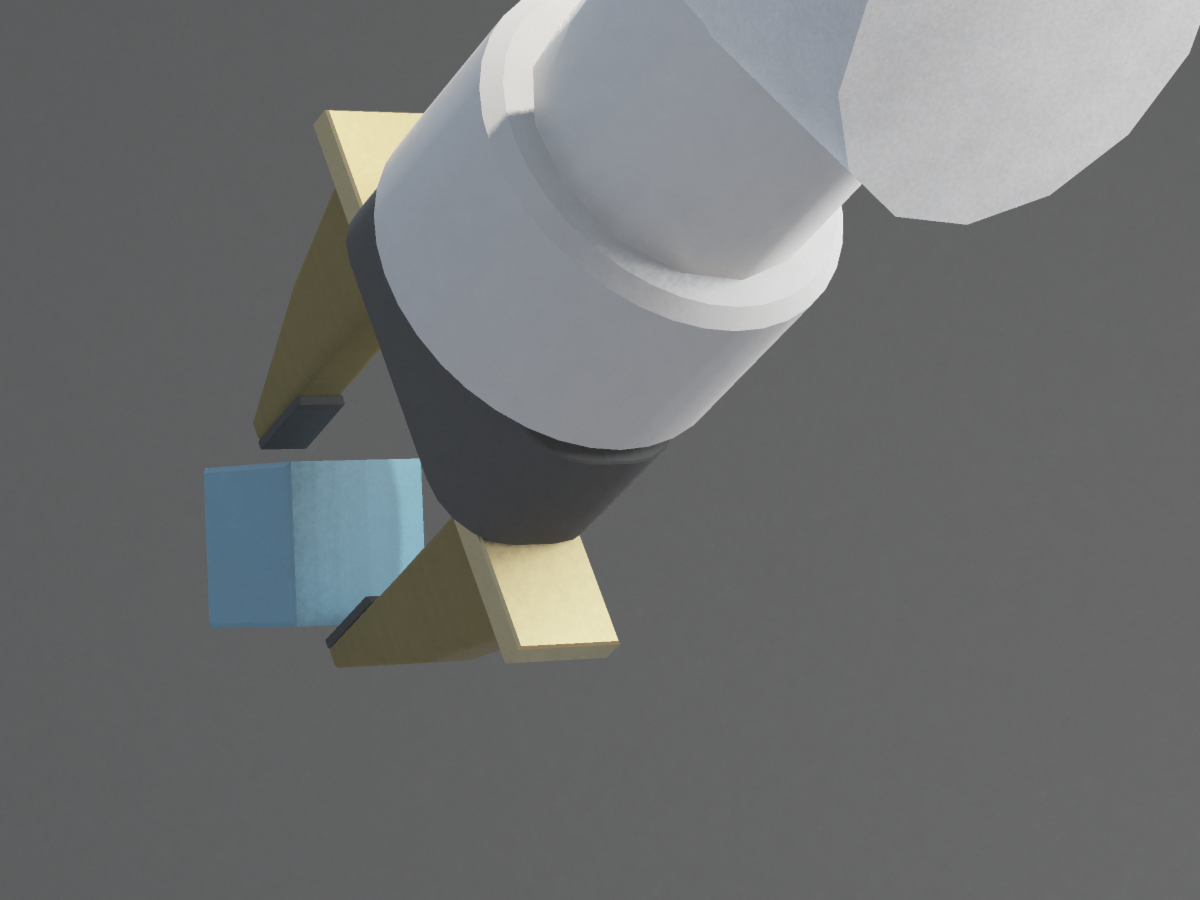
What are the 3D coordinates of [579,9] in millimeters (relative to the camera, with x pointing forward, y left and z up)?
(748, 4, 76)

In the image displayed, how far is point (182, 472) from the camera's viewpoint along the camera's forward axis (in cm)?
117.1

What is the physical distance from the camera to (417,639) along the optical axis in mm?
820

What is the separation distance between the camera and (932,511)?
1.172 meters

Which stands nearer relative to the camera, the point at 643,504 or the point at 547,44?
the point at 547,44

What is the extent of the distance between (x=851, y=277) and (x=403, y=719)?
0.720ft

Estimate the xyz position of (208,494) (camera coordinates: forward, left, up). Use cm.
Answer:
(86.2, 7.7, -0.9)

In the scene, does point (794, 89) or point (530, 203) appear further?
point (530, 203)

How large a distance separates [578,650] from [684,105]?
0.120 m

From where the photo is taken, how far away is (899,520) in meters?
1.169

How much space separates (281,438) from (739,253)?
0.150 metres

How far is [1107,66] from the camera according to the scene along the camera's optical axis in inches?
27.77

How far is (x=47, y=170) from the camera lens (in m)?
1.267

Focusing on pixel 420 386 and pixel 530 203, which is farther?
pixel 420 386

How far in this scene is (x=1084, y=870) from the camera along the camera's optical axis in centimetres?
107.5

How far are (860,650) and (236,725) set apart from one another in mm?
163

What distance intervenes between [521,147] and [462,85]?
0.88 inches

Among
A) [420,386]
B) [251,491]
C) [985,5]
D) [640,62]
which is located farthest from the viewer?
[251,491]

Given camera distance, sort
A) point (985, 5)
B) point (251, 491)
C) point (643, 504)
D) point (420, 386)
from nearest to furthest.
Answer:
point (985, 5), point (420, 386), point (251, 491), point (643, 504)

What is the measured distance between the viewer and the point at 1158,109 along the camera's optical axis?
1.311 meters

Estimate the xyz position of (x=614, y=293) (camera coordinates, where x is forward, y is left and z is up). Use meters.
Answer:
(0.741, -0.002, 0.027)

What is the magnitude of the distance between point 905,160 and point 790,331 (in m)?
0.534

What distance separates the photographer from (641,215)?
73.8 cm
